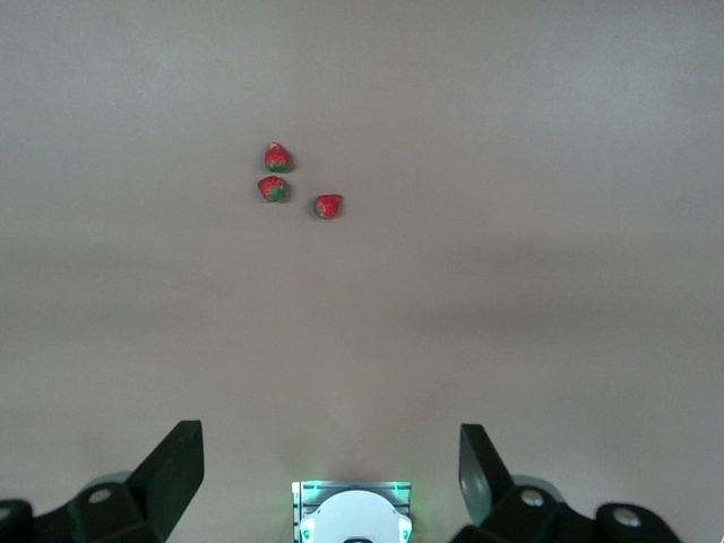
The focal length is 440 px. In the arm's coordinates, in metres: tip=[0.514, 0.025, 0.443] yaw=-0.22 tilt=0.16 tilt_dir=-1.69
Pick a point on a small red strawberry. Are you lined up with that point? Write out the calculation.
Small red strawberry: pixel (277, 161)
Where the gripper would land: (347, 227)
Offset right in the picture ≈ -0.086 m
Offset up in the picture ≈ 0.089 m
Picture right, in the arm's axes = (cos(yaw), sin(yaw)) = (cos(-0.22), sin(-0.22)) = (0.976, -0.218)
Picture up, in the arm's axes = (-sin(yaw), cos(yaw)) = (0.218, 0.976)
Move = offset right · picture right + offset up · picture up = -0.086 · (0.976, -0.218) + 0.089 · (0.218, 0.976) = (-0.065, 0.106) m
New position = tip + move = (0.514, 0.025) + (-0.065, 0.106) = (0.449, 0.131) m
Distance to move = √((-0.065)² + 0.106²) = 0.124 m
Lined up (within 0.02 m)? 0.124 ≥ 0.02, so no
